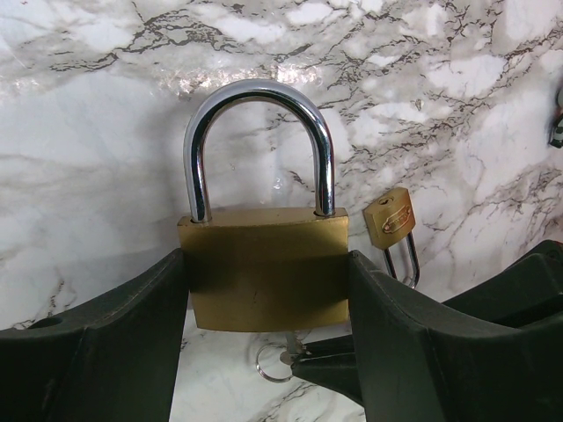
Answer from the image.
Roughly how far is the marble table @ column 88, row 132 from the spot at column 387, row 93 in the actual scene (centimetres)? Round it. Say it as you would aloud. Answer: fifteen centimetres
Looking at this photo, what's the depth of the marble table @ column 88, row 132 (centimetres)? Round it. Say it as you would aloud. Answer: twelve centimetres
Taking depth into account, what's the distance between the spot at column 497, row 312 and the key @ column 288, row 353 (centimetres)? Round it. Say it as you would aloud. Answer: ten centimetres
Depth-wise, which is further back, the key @ column 288, row 353 or the spot at column 40, row 141? Answer: the key @ column 288, row 353
Between the small padlock @ column 391, row 218 and the spot at column 40, row 141, how far is it (centimetres)? Round it. Say it as you would aloud. Answer: seventeen centimetres
Is the small padlock @ column 391, row 218 less than 30 centimetres away from where the picture was taken? Write 1 for yes and 0 for no. Answer: 1
What's the as-the-crow-flies distance from the spot at column 222, row 396 to the spot at column 17, row 28 (centimetres)? Round it. Say it as you would aloud. Answer: eighteen centimetres
Which one is less deep in the scene, the spot at column 497, row 312 or the spot at column 387, row 93? Answer: the spot at column 497, row 312
